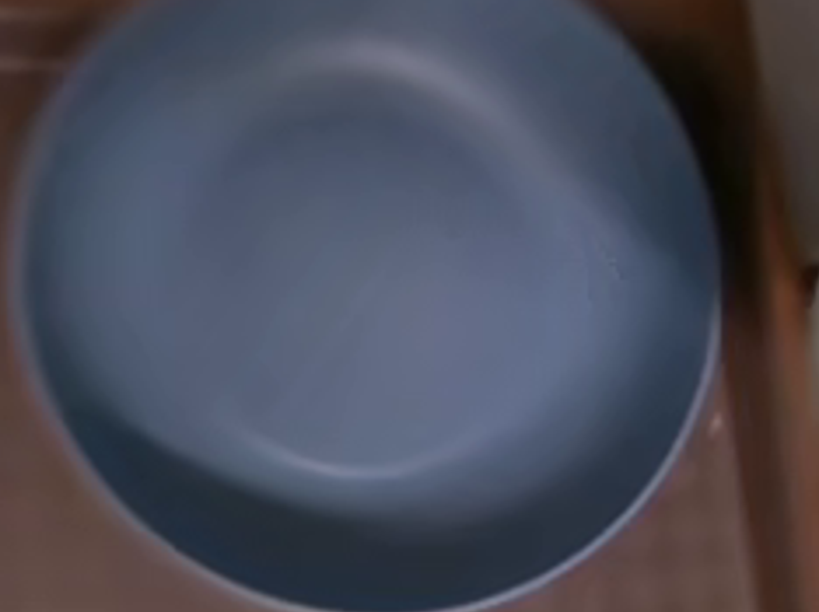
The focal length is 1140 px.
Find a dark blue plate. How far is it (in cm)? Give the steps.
Position in the image: (365, 243)
Opposite edges: (92, 466), (648, 77)
Span in pixels = √((648 − 92)² + (466 − 77)²) = 679 px
True span ≈ 19.8 cm
Depth = focal length × true span ÷ span in pixels = 1140 × 19.8 ÷ 679 = 33.2 cm
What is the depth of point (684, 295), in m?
0.343
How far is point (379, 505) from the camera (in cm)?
35.2
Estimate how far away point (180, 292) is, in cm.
35.0
